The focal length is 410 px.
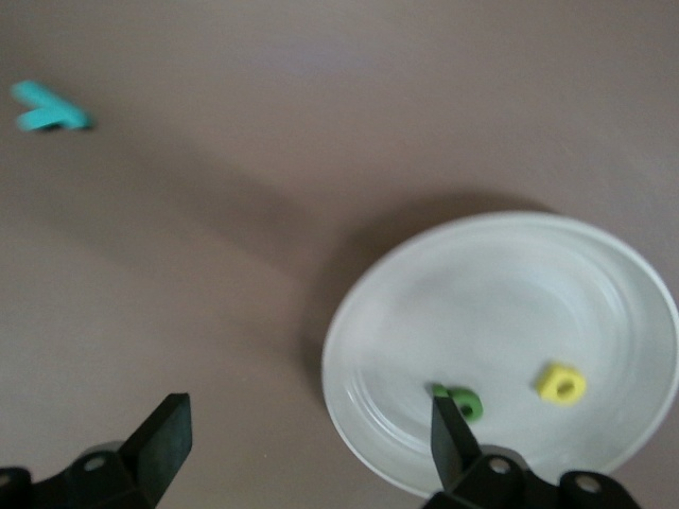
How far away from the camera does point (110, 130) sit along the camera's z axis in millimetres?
223

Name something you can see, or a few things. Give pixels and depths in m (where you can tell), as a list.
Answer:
- yellow letter (560, 383): 0.251 m
- green letter (465, 403)

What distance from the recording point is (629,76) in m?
0.20

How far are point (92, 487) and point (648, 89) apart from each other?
0.27m

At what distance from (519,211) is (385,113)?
9.0cm

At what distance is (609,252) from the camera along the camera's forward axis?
20.8 centimetres

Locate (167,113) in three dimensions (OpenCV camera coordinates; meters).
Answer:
(-0.093, -0.076, 0.218)

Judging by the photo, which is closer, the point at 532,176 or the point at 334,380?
the point at 532,176

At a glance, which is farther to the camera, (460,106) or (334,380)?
(334,380)

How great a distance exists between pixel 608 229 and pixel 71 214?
0.31 meters

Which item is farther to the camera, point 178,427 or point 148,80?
point 148,80

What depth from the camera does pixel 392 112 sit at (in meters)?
0.21

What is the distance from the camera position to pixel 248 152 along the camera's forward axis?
0.22m

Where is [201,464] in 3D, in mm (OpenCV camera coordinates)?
(-106, 158, 307)

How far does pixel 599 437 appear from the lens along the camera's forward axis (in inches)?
9.95

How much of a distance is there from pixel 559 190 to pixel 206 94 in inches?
7.61

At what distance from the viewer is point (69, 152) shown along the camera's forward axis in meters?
0.23

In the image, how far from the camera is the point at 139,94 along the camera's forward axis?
0.706 ft
